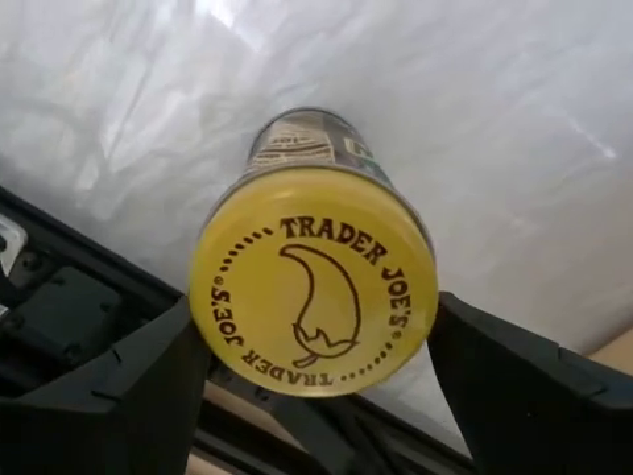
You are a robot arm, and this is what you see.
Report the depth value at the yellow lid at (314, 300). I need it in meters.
0.081 m
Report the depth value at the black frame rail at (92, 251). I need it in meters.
0.195 m
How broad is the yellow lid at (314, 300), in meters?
0.046 m
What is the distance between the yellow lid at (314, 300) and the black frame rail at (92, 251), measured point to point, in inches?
5.7 in
